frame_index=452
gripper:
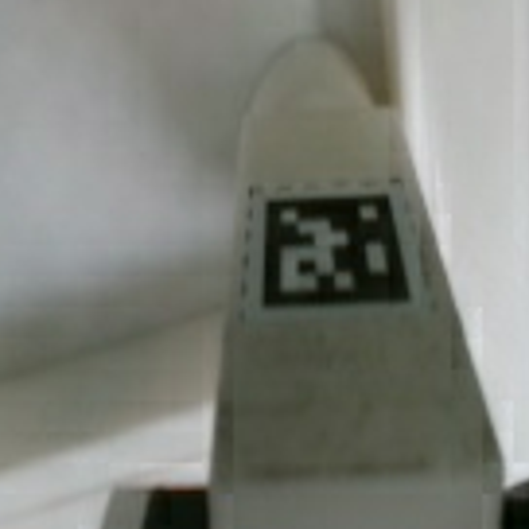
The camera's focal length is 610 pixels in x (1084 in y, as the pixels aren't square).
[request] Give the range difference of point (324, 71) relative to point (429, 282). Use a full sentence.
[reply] Compared with point (429, 282), point (324, 71) is farther from the lens by 5.5 cm.
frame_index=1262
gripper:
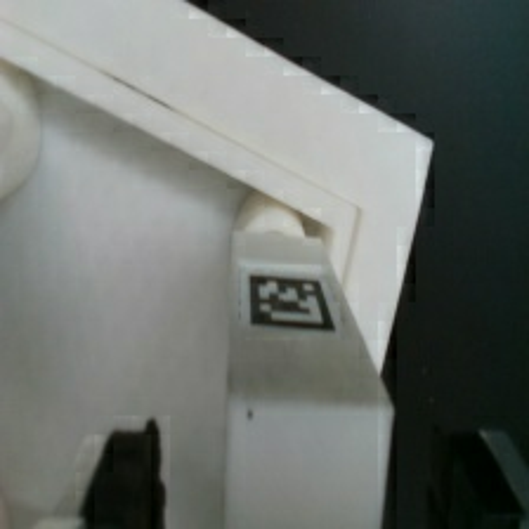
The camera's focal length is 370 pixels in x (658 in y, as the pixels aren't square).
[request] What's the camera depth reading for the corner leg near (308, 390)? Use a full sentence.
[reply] The corner leg near (308, 390) is at a depth of 6.8 cm.
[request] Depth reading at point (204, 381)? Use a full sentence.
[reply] The picture puts point (204, 381) at a depth of 17.4 cm.
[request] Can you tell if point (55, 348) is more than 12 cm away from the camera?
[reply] Yes
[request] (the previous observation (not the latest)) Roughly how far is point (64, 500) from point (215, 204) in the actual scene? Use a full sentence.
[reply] In the real scene, point (64, 500) and point (215, 204) are separated by 5.2 cm, point to point.
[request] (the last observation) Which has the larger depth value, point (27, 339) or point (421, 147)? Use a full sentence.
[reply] Of point (27, 339) and point (421, 147), the more distant from the viewpoint is point (27, 339).
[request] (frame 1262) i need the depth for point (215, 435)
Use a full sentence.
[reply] Looking through the camera, point (215, 435) is about 17.8 cm away.
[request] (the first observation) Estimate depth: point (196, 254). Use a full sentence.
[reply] In camera coordinates, point (196, 254) has a depth of 15.9 cm.
